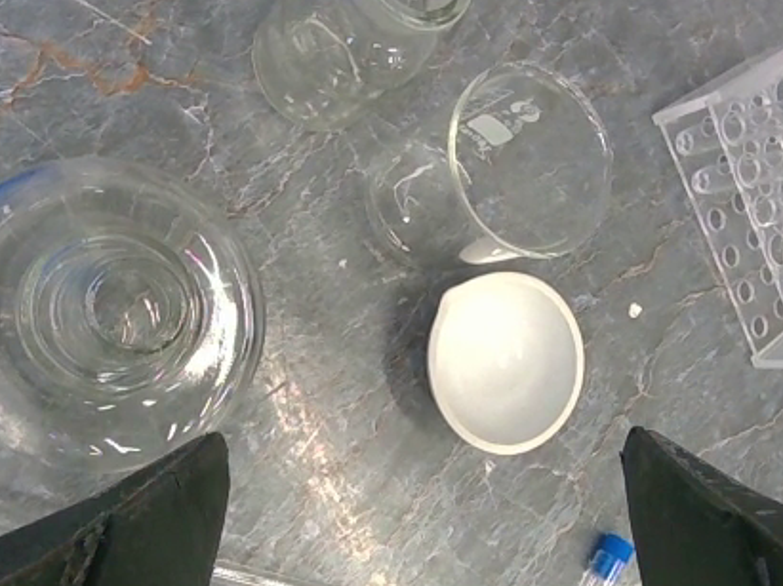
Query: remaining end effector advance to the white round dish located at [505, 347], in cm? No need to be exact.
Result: 10 centimetres forward.
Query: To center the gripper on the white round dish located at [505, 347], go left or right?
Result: It's right for the white round dish located at [505, 347].
